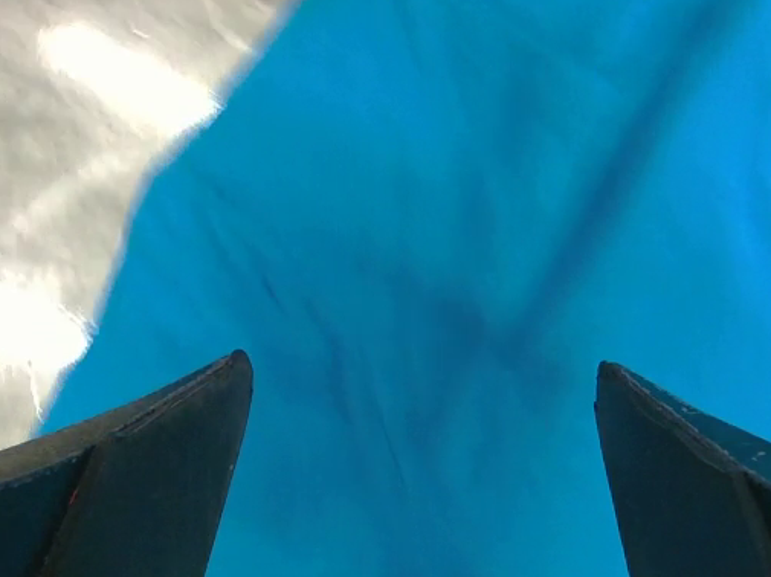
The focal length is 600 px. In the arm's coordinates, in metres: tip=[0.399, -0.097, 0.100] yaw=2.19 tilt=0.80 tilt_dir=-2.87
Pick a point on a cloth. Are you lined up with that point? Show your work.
Cloth: at (513, 161)
Where the gripper would land, going straight down: (357, 316)
Error right in the picture ≈ 0.063 m
Error up in the picture ≈ 0.061 m
Picture right, in the arm's axes = (cos(yaw), sin(yaw)) = (cos(2.19), sin(2.19)) = (-0.580, 0.814)
Picture up, in the arm's axes = (-sin(yaw), cos(yaw)) = (-0.814, -0.580)
Move = error right · picture right + error up · picture up = 0.063 · (-0.580, 0.814) + 0.061 · (-0.814, -0.580) = (-0.086, 0.016) m
Target = tip + move = (0.399, -0.097) + (-0.086, 0.016) = (0.313, -0.081) m
Distance to move = √((-0.086)² + 0.016²) = 0.087 m
Lined up (within 0.02 m)? 0.087 ≥ 0.02, so no
